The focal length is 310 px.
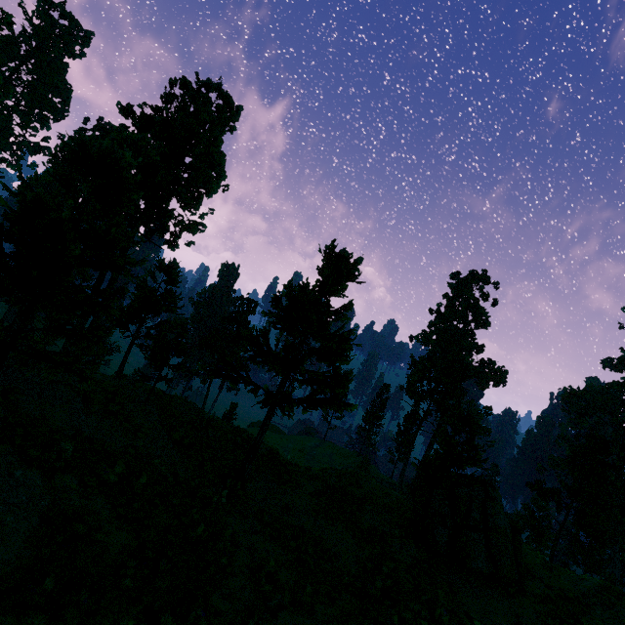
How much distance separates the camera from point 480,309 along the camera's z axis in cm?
4862

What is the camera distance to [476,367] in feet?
166

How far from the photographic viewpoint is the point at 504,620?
10961 mm

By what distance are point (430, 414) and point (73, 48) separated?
320 feet

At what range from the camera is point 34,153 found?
202 ft

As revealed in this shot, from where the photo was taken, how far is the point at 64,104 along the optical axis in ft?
209

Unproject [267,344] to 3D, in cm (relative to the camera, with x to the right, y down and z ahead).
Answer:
(-189, 132, 1300)

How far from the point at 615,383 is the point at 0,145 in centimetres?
13096

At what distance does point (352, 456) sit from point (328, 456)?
5.29m

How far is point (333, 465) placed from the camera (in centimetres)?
5950

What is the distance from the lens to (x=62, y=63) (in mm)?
61812

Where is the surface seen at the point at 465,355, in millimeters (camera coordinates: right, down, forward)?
(23949, 6810, 48969)

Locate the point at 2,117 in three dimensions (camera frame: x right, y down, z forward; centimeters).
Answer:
(-6111, -3840, 6159)

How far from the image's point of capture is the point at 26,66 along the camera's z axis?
58.7 m

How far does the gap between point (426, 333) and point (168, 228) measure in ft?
144

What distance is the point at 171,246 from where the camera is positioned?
81.6ft
